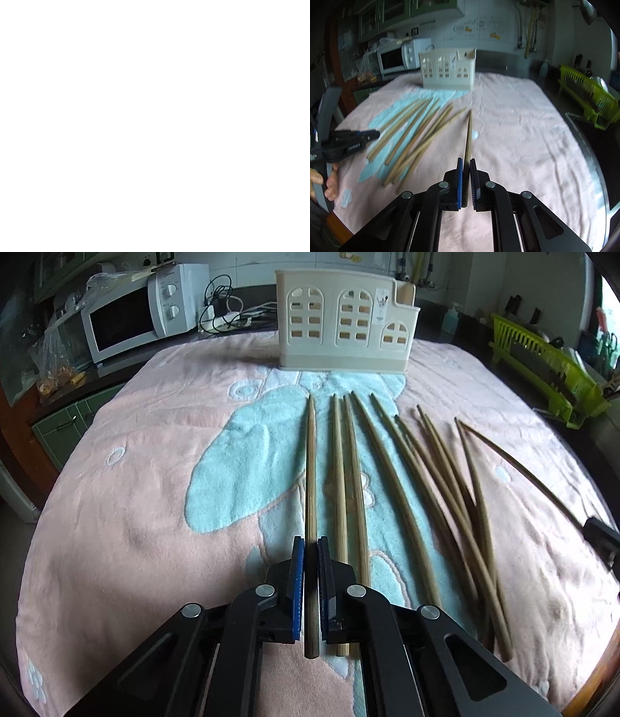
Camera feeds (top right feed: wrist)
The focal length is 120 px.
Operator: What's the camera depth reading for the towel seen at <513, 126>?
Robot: about 25.1cm
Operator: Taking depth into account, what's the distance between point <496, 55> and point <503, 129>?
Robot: about 98.3cm
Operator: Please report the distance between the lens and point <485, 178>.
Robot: about 9.0cm
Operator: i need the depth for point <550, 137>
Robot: about 22.4cm
